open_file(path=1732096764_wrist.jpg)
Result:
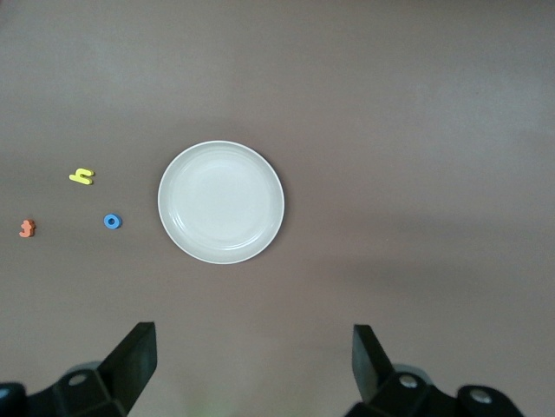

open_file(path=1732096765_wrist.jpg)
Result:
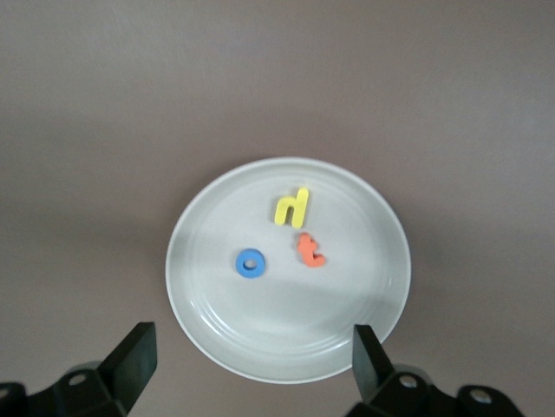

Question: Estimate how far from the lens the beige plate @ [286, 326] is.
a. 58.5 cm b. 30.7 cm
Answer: b

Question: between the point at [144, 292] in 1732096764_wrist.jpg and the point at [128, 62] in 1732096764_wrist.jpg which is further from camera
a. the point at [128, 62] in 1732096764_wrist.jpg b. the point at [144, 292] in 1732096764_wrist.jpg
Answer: b

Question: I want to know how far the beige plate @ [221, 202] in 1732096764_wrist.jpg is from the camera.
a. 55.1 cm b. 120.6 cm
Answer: a

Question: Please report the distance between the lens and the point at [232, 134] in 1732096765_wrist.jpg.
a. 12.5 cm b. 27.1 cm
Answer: b

